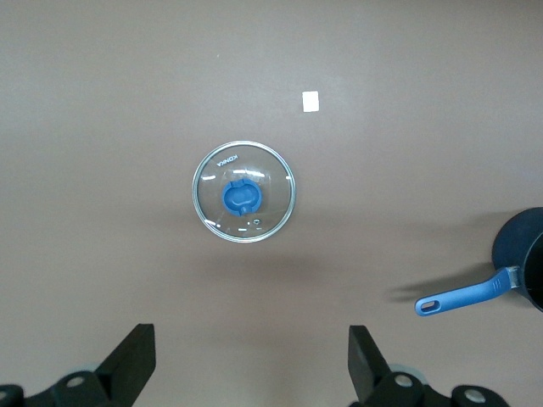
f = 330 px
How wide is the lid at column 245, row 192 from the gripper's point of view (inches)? 7 in.
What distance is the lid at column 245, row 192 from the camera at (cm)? 50 cm.
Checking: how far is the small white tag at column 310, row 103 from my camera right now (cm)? 53 cm.
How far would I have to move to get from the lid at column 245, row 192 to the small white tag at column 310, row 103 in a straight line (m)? 0.18 m.
